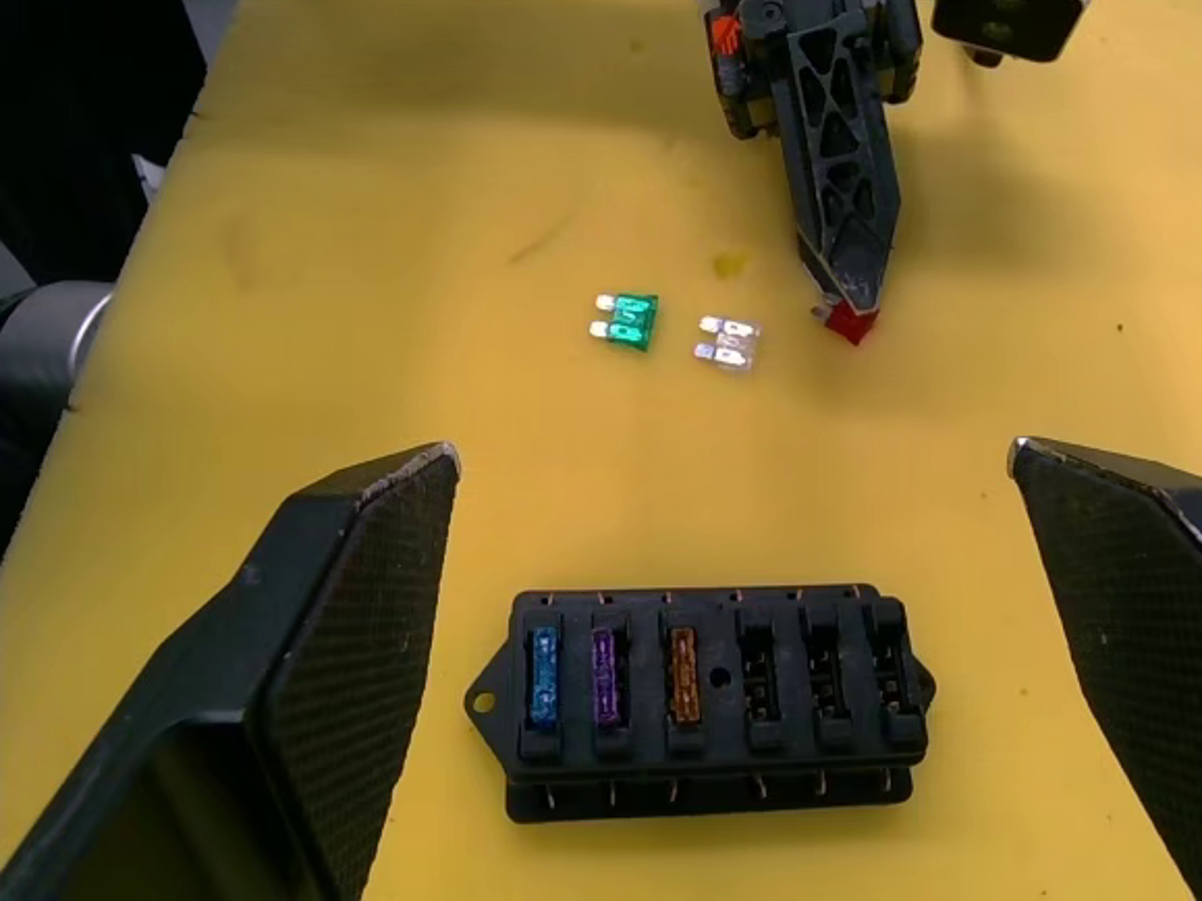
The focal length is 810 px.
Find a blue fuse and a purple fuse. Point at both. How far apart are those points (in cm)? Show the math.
Blue fuse: at (547, 636), depth ≈ 17.2 cm
Purple fuse: at (603, 640), depth ≈ 17.4 cm
Offset across the image ≈ 1.2 cm
Depth offset = 17.4 - 17.2 = 0.2 cm
Distance = sqrt(offset across the image^2 + depth offset^2) = sqrt(1.2^2 + 0.2^2) = 1.2 cm
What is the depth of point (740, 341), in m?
0.25
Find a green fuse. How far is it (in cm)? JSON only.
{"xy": [630, 329], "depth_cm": 24.1}
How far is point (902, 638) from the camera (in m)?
0.18
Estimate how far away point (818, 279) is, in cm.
25.5
